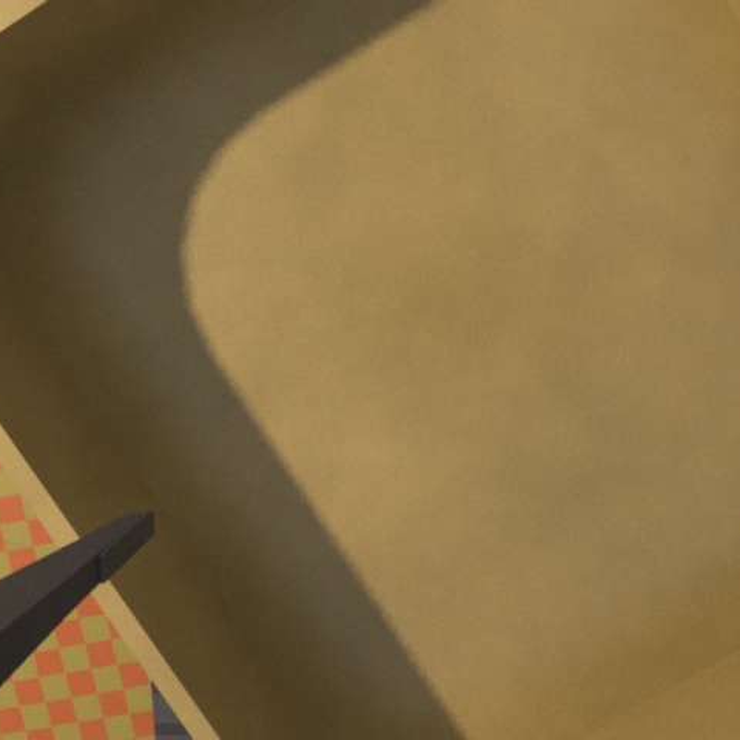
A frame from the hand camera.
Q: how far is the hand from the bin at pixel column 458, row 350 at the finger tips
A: approx 11.0 cm
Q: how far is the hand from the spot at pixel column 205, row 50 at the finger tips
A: approx 16.1 cm
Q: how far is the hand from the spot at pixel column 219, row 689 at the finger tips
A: approx 11.9 cm
